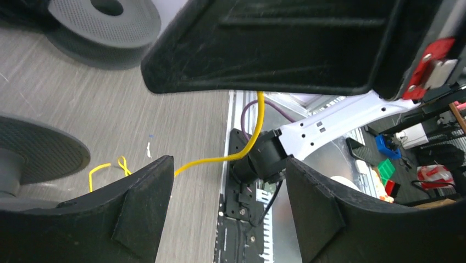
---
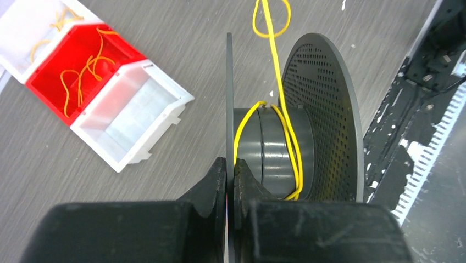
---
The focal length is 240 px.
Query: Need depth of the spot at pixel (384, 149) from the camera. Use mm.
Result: About 439 millimetres.
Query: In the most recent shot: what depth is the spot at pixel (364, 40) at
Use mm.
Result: About 462 millimetres.
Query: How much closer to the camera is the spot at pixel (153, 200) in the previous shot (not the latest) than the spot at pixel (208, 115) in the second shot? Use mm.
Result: 360 millimetres.
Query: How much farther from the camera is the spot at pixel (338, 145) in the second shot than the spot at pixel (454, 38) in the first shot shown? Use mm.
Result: 63 millimetres.
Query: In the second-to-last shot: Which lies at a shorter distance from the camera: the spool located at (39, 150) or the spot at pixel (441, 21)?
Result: The spot at pixel (441, 21).
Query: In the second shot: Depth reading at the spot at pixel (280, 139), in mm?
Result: About 154 millimetres.
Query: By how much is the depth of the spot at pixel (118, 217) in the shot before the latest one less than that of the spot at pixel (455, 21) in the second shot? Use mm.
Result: 316 millimetres.
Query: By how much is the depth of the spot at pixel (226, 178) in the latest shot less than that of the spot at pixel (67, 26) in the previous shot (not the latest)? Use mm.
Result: 260 millimetres.
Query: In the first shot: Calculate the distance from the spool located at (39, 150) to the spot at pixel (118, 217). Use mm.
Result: About 202 millimetres.
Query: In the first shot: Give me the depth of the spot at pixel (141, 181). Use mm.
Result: About 99 millimetres.
